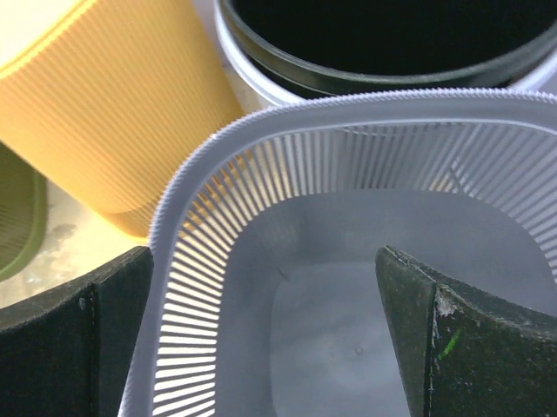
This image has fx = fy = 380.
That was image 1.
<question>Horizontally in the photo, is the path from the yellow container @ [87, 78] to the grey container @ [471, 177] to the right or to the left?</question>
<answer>right</answer>
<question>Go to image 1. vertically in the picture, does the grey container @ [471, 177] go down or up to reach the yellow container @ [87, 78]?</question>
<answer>up</answer>
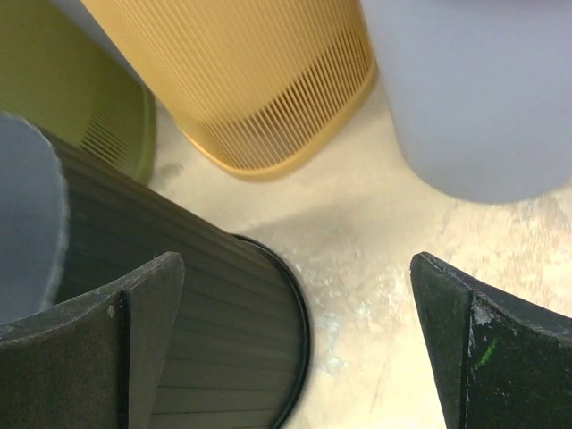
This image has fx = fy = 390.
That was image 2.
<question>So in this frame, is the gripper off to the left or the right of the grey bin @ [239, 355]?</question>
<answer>right</answer>
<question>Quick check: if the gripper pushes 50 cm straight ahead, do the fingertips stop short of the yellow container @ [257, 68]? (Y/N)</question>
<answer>N</answer>
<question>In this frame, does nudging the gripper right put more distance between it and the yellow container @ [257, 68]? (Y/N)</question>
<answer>Y</answer>
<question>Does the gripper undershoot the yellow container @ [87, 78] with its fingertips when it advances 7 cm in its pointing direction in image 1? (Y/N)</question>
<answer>Y</answer>
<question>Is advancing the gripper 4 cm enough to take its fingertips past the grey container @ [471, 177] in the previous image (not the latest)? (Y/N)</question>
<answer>N</answer>
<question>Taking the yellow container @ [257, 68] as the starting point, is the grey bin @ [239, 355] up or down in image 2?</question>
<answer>down</answer>
